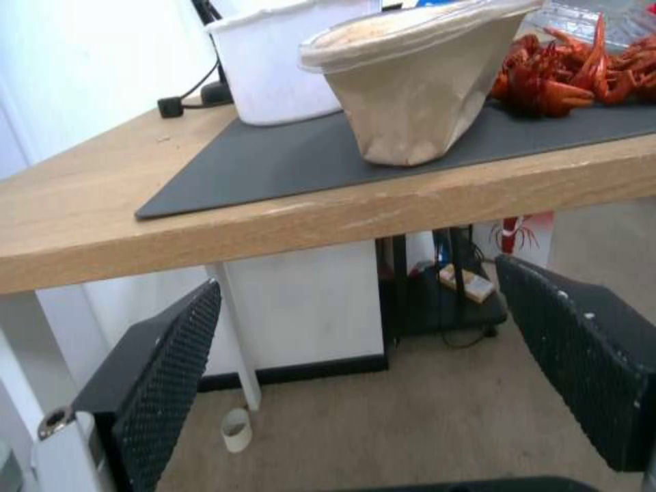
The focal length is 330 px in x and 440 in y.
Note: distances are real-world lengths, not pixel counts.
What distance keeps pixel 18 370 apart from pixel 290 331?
29.61 inches

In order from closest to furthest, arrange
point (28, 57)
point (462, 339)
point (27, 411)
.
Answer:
point (27, 411) < point (28, 57) < point (462, 339)

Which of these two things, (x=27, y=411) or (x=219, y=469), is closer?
(x=27, y=411)

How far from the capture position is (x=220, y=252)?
8.56 inches

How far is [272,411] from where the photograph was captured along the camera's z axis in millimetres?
1042

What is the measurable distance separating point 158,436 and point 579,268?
61.67 inches

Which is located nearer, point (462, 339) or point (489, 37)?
point (489, 37)

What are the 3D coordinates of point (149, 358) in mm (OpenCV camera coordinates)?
(-44, 20, 82)

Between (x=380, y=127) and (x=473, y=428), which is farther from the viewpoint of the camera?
(x=473, y=428)

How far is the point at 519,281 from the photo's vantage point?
10.3cm

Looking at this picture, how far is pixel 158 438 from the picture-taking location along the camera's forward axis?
83 millimetres

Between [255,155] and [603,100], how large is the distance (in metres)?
0.28

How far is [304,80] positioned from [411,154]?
185 mm

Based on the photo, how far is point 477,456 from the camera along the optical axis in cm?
84.2

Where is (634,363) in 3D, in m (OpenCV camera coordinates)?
(0.062, 0.017, 0.067)

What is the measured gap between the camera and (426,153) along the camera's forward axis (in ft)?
0.68

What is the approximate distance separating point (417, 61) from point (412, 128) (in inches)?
1.39

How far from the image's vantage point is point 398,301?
1163 mm

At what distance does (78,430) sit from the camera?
0.213 feet

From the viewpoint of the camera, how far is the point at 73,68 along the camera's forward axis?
0.80 metres

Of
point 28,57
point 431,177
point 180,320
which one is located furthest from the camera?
point 28,57

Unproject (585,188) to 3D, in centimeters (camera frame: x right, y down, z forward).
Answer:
(14.8, -2.6, 18.7)

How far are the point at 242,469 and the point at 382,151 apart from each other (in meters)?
0.92
